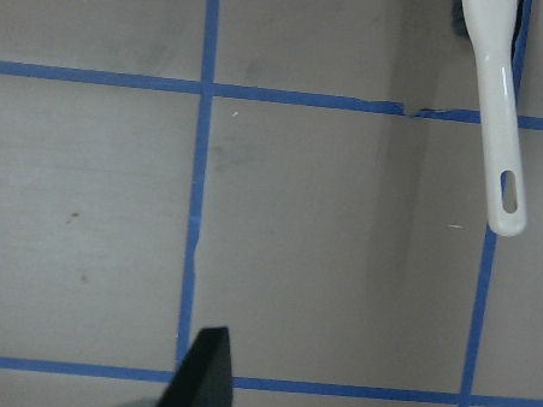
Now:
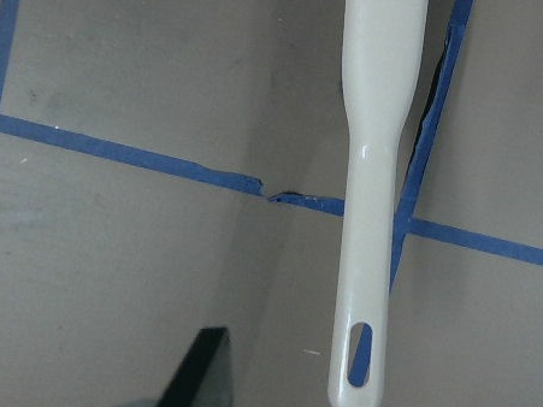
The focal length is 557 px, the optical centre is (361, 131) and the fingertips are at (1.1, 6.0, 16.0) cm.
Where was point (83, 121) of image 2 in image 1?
[273, 79]
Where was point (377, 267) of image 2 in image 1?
[510, 135]
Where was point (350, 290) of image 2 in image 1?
[495, 151]
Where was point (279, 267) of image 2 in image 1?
[424, 165]
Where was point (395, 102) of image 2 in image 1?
[505, 22]
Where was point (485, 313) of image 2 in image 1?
out of view
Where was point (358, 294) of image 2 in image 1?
[500, 153]
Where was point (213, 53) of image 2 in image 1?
[359, 16]
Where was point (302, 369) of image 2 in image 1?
[448, 240]
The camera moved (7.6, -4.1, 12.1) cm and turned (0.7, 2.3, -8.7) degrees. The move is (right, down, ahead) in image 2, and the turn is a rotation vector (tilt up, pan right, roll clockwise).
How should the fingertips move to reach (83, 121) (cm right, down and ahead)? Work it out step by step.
Same point in image 1: (273, 79)
Lens distortion: small
Corrected for the turn = (273, 79) rotated by (-0.7, -2.3, 8.7) degrees = (259, 71)
Parallax in x = 259 - 83 = 176 px
Pixels from centre = 259 - 361 = -102 px
Depth = (focal length * move right - pixels from centre * move ahead) / parallax = (557 * 7.6 - (-102) * 12.1) / 176 = (4233.2 - (-1234.2)) / 176 = 5467.4 / 176 = 31.1 cm
Right of the camera = (x - centre x) * depth / focal length = (83 - 361) * 31.1 / 557 = -15.5 cm
Down from the camera = (y - centre y) * depth / focal length = (121 - 131) * 31.1 / 557 = -0.6 cm
Offset = (right, down, depth) - fingertips = (-15.5, -0.6, 31.1) - (1.1, 6.0, 16.0) = (-16.6, -6.6, 15.1) cm
Would closing now pinch that exact spot? no
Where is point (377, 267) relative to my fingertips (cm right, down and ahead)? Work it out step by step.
Same point in image 1: (510, 135)
Lens distortion: small
Corrected for the turn = (510, 135) rotated by (-0.7, -2.3, 8.7) degrees = (484, 162)
Parallax in x = 484 - 377 = 107 px
Pixels from centre = 484 - 361 = 123 px
Depth = (focal length * move right - pixels from centre * move ahead) / parallax = (557 * 7.6 - 123 * 12.1) / 107 = (4233.2 - 1488.3) / 107 = 2744.9 / 107 = 25.7 cm
Right of the camera = (x - centre x) * depth / focal length = (377 - 361) * 25.7 / 557 = 0.7 cm
Down from the camera = (y - centre y) * depth / focal length = (267 - 131) * 25.7 / 557 = 6.3 cm
Offset = (right, down, depth) - fingertips = (0.7, 6.3, 25.7) - (1.1, 6.0, 16.0) = (-0.4, 0.3, 9.7) cm
Would closing now pinch that exact spot? no
